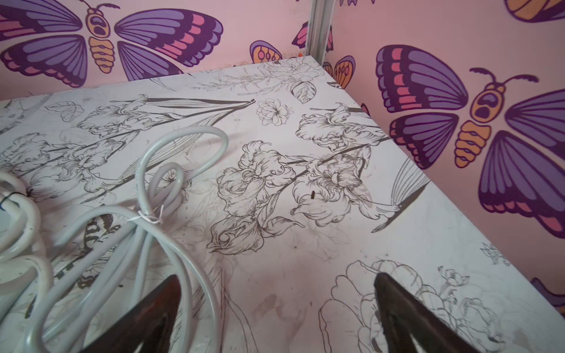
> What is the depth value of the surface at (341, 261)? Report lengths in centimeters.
18.4 centimeters.
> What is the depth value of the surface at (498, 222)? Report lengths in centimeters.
21.4 centimeters.
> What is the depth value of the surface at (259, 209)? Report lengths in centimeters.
21.2 centimeters.
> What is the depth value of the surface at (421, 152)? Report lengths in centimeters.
27.9 centimeters.
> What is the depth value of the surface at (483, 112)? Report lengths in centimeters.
20.5 centimeters.
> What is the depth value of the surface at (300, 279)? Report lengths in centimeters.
17.4 centimeters.
